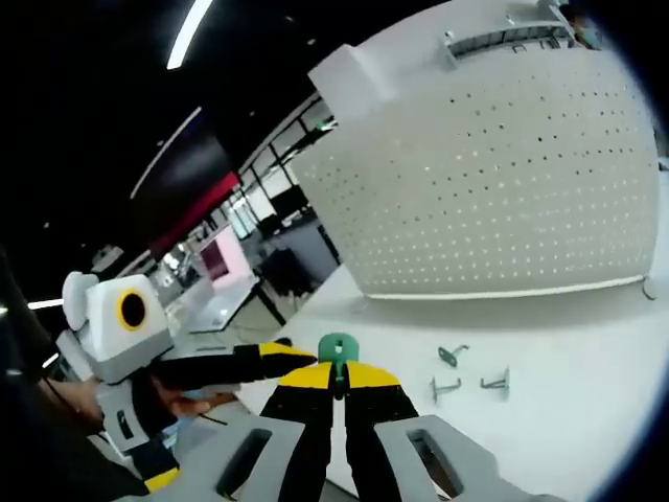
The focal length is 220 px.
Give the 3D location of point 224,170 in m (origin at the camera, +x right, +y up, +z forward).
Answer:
(-0.357, 0.276, 0.588)

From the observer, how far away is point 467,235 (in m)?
0.312

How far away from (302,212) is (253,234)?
220.6 centimetres

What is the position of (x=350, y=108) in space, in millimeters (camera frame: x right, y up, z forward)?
(151, 1873, 2287)

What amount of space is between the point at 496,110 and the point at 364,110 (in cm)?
260.5

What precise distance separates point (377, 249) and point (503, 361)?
31.6cm

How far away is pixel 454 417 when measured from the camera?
20.3 cm

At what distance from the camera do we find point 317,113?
3282 mm

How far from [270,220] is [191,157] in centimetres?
241.4

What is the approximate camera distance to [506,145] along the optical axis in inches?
7.80

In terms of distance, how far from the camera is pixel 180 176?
1.955ft

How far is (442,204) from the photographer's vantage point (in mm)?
310

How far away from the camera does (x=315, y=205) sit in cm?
47.8

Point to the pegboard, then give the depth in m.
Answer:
[491,178], 0.238 m

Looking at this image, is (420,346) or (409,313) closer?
(420,346)

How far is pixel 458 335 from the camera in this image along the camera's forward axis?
1.043 ft

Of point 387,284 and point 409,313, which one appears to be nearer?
point 409,313

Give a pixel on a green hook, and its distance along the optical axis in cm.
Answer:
[338,351], 12.4 cm

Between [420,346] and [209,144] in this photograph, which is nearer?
[420,346]
